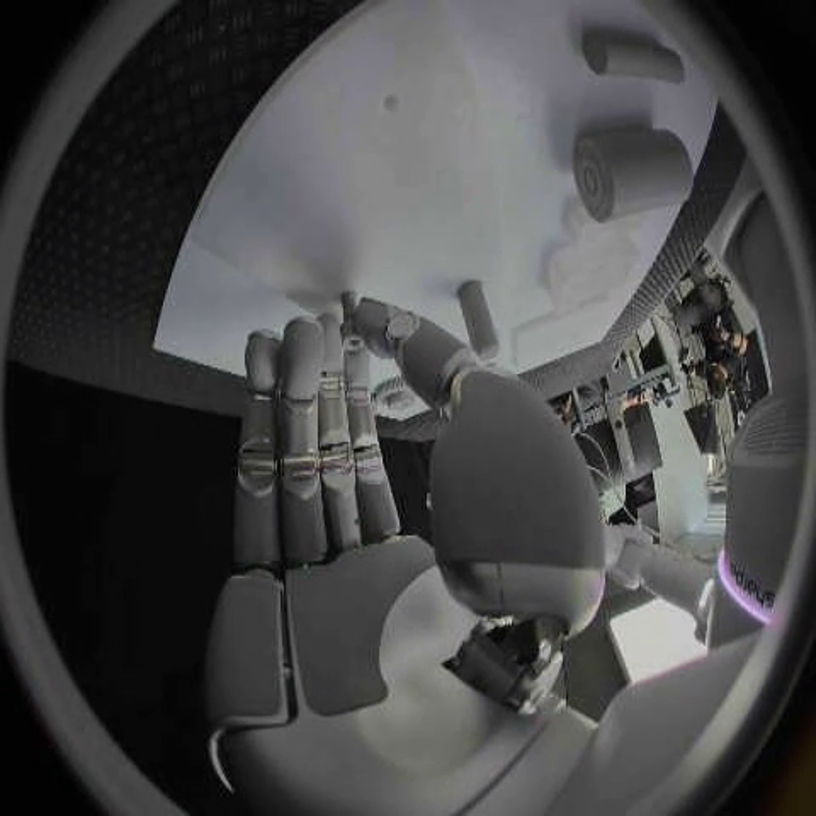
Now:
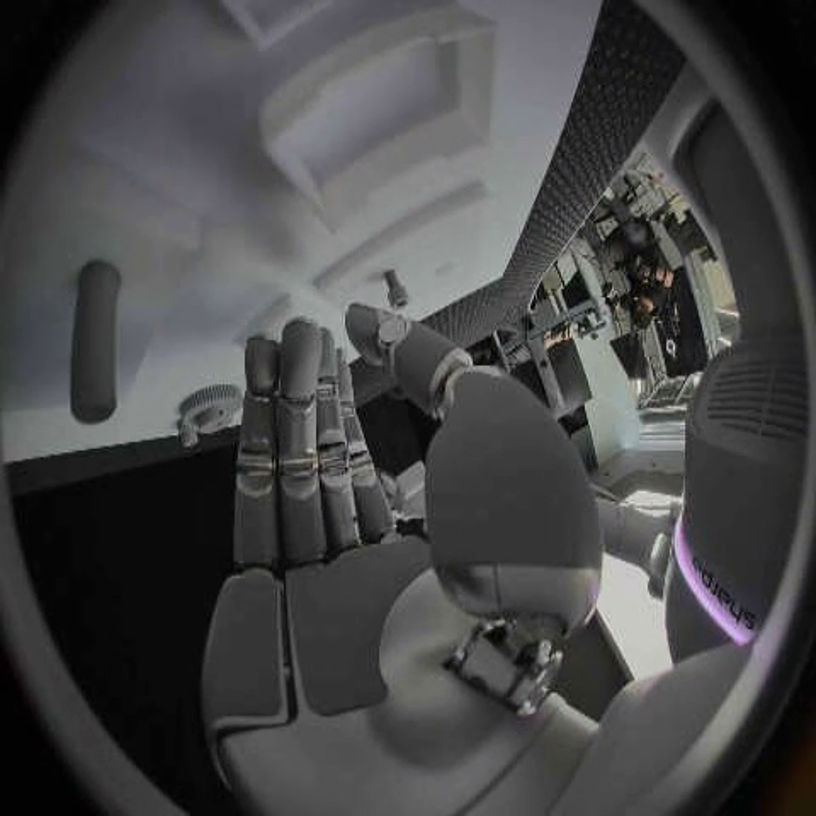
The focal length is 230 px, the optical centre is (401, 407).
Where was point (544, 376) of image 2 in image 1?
[618, 437]
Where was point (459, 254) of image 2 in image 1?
[582, 325]
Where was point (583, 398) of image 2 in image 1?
[653, 464]
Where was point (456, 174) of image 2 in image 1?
[597, 288]
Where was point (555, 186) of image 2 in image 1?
[642, 286]
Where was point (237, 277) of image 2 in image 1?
[490, 315]
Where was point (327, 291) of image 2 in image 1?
[514, 335]
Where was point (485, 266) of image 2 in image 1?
[592, 333]
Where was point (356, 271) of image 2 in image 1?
[533, 327]
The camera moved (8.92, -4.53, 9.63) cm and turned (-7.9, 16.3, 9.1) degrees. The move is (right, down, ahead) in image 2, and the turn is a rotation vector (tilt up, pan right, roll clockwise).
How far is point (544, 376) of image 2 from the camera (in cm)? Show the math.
Match in image 1: (618, 437)
Lens distortion: too large to triangulate
Depth ≈ 107.8 cm
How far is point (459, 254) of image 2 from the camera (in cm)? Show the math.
Match in image 1: (582, 325)
Lens distortion: too large to triangulate
Depth ≈ 16.5 cm
